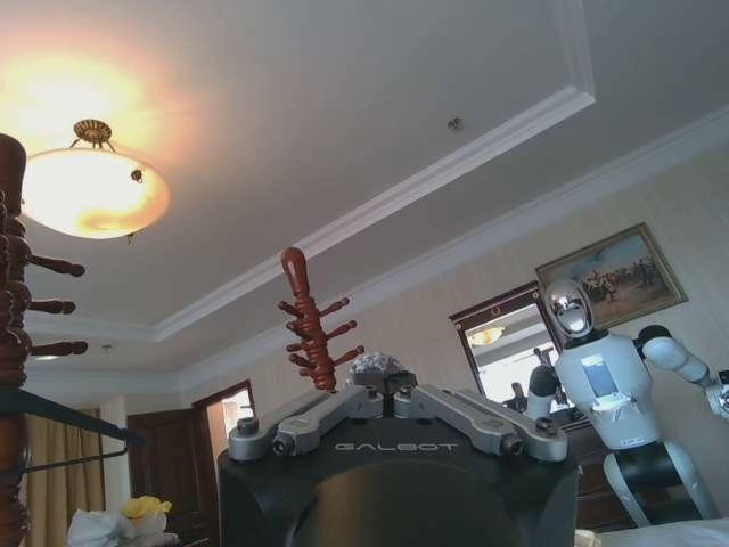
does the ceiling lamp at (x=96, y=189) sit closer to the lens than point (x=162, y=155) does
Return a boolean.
true
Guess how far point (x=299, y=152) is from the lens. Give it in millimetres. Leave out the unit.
2487
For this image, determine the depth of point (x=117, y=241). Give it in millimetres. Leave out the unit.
2799
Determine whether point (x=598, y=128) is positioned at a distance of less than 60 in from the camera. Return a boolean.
false
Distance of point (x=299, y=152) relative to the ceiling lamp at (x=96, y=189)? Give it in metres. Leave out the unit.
1.081
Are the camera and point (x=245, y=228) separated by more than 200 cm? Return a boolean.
true
